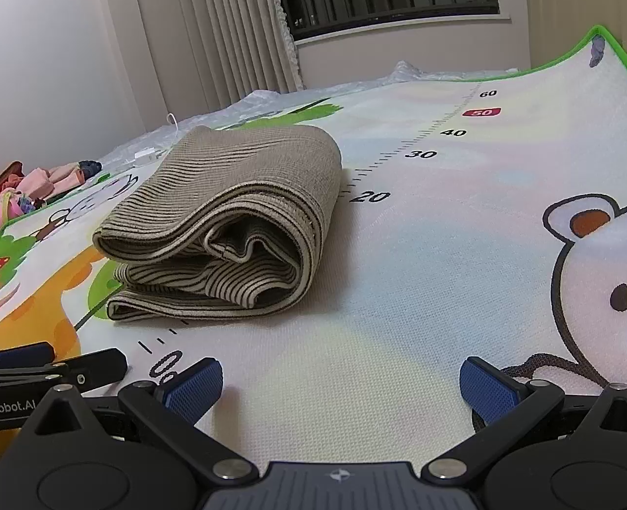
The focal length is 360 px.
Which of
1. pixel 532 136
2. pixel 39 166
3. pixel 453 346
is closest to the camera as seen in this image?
pixel 453 346

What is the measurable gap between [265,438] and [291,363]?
0.132 ft

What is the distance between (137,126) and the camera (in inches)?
72.33

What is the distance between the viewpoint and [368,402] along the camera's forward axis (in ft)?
0.438

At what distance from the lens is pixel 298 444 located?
12.4cm

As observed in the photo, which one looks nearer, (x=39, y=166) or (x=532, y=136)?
(x=532, y=136)

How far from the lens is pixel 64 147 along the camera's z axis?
1.466 metres

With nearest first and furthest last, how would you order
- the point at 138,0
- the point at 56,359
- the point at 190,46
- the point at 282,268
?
the point at 282,268 → the point at 56,359 → the point at 138,0 → the point at 190,46

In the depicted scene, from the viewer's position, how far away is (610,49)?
25.4cm

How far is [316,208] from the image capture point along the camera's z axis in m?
0.186

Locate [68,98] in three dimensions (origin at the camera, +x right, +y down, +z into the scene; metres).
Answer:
(-1.256, -0.807, 1.434)

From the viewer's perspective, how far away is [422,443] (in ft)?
0.366

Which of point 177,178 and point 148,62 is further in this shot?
point 148,62

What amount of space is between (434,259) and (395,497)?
0.168 m

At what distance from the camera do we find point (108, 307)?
0.220m

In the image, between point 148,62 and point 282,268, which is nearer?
point 282,268

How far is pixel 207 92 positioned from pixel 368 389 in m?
2.564

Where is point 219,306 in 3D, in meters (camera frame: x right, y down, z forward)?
(-0.053, 0.028, 0.201)

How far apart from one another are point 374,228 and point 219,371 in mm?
152

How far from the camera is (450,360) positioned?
0.459 ft

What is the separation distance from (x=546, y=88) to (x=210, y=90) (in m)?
2.332

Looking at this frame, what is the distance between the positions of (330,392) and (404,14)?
2.221 m

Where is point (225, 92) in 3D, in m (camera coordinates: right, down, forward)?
(-0.607, -1.108, 2.271)
